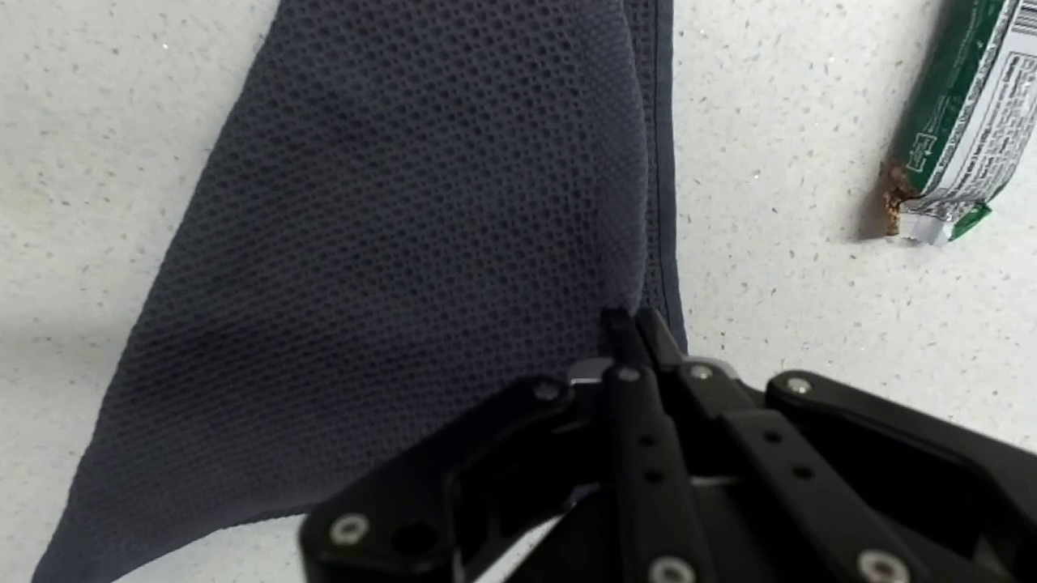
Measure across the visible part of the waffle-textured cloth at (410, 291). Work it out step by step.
True size: about 21.0 cm
Opposite edges: (151, 291), (676, 291)
Apparent size = 676 - 151 = 525 px
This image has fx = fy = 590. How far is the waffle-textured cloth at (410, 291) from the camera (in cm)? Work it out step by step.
Distance from the camera = focal length * true size / apparent size = 590 * 21.0 / 525 = 23.6 cm
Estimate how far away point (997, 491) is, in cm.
9.1
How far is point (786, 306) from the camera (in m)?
0.270
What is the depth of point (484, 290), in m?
0.233
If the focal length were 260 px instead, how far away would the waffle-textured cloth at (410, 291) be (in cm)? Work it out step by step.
Distance from the camera = focal length * true size / apparent size = 260 * 21.0 / 525 = 10.4 cm
